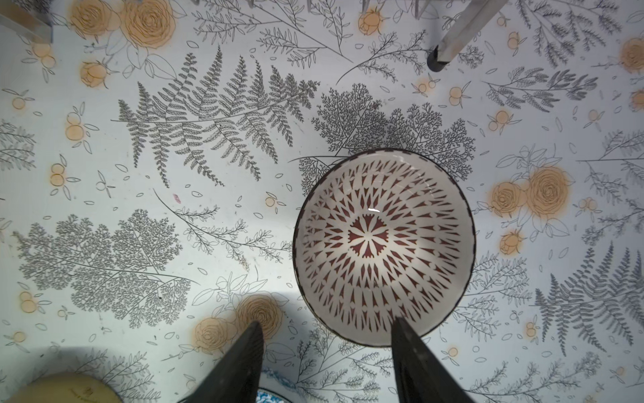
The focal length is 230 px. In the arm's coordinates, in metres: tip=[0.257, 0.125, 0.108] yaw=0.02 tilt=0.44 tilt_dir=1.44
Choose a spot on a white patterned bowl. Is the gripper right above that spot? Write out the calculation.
White patterned bowl: pixel (385, 239)
Where the gripper would land: (320, 281)
Error right in the image ≈ 0.054 m
Error up in the image ≈ 0.021 m
Image right, in the arm's axes = (cos(yaw), sin(yaw)) = (cos(0.02), sin(0.02)) = (1.000, 0.020)
Image up, in the arm's axes = (-sin(yaw), cos(yaw)) = (-0.020, 1.000)
Move = error right * image right + error up * image up = 0.054 * (1.000, 0.020) + 0.021 * (-0.020, 1.000) = (0.054, 0.022) m
Target = tip + move = (0.257, 0.125) + (0.054, 0.022) = (0.311, 0.147) m
Distance to move = sqrt(0.054^2 + 0.022^2) = 0.058 m
Lined up (within 0.02 m)? 0.058 >= 0.02, so no
